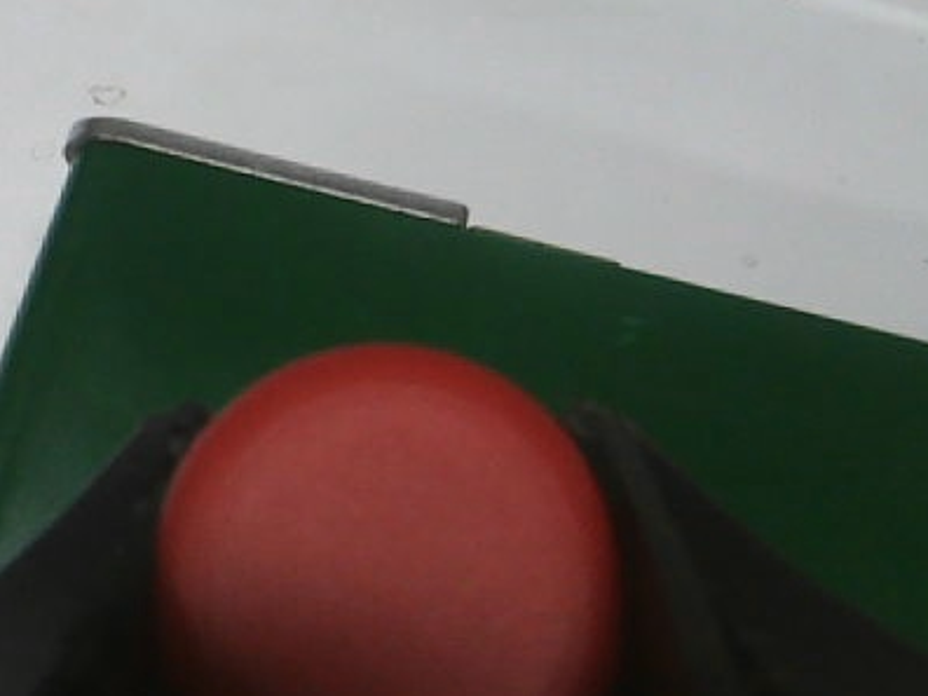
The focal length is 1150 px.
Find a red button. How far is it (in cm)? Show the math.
Position in the image: (390, 596)
Opposite edges: (158, 592), (619, 592)
Apparent size = 619 - 158 = 461 px
Real size ≈ 3.8 cm
Distance from the camera = focal length × real size / apparent size = 1150 × 3.8 / 461 = 9.5 cm
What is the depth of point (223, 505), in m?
0.095
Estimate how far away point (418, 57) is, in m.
0.326
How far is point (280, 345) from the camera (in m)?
0.211
